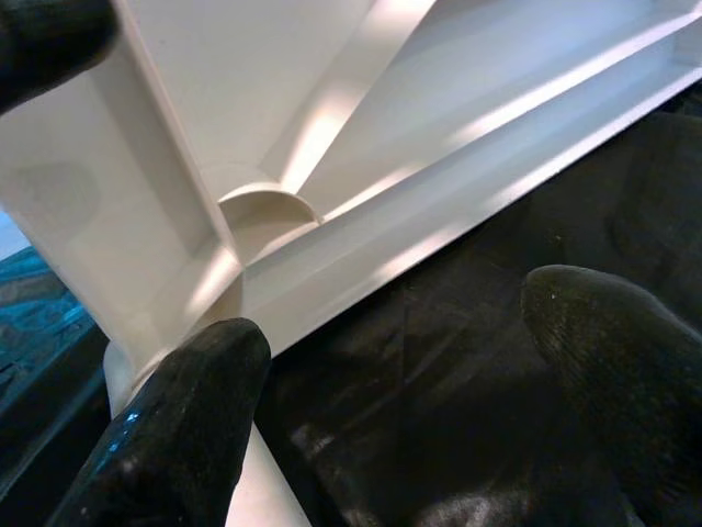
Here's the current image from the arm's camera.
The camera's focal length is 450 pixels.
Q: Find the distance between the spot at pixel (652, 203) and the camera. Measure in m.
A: 0.289 m
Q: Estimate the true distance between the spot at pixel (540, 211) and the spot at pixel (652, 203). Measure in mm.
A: 74 mm
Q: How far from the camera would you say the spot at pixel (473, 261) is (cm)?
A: 25.3 cm
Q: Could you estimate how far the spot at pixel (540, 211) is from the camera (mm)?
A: 287 mm
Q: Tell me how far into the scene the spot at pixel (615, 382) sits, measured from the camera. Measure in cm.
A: 7.0 cm
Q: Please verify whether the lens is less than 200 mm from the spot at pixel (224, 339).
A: yes
